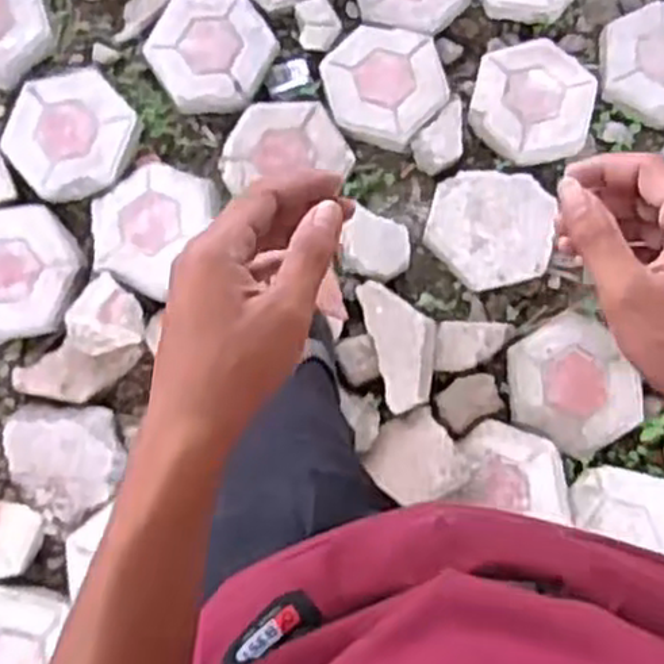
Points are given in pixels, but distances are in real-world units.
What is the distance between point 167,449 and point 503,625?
0.511 feet

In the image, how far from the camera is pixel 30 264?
4.842ft

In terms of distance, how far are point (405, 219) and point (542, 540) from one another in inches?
42.14

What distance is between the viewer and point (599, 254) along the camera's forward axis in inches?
16.78

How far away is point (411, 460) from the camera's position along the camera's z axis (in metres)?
1.387

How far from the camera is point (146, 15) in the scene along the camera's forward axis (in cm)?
152.1

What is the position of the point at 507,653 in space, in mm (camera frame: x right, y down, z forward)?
(68, 119, 373)

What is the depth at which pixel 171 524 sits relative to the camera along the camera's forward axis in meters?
0.414

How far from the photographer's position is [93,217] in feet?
4.934

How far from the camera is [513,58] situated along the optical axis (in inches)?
58.60

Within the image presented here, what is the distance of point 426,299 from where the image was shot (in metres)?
1.494

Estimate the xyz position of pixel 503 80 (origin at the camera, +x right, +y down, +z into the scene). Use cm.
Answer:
(28.5, -41.6, 147.4)

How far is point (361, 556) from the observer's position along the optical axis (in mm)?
499

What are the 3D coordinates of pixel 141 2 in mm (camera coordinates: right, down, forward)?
(-326, -565, 1537)

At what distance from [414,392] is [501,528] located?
0.918 meters
